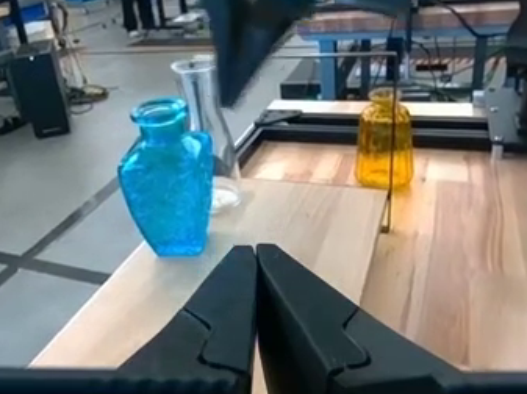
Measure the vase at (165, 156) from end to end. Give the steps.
Real span ≈ 13.3 cm
Opposite edges: (162, 255), (168, 99)
Apparent span = sqrt((168 - 162)^2 + (255 - 99)^2) = 156 px
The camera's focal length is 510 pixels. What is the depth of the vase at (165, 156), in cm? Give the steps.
Depth = focal length * real span / apparent span = 510 * 13.3 / 156 = 43.5 cm
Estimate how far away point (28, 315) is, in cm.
178.4
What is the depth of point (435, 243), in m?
0.487
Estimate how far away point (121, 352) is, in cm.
34.3
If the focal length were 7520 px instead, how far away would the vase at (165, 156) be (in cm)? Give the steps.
Depth = focal length * real span / apparent span = 7520 * 13.3 / 156 = 641.1 cm
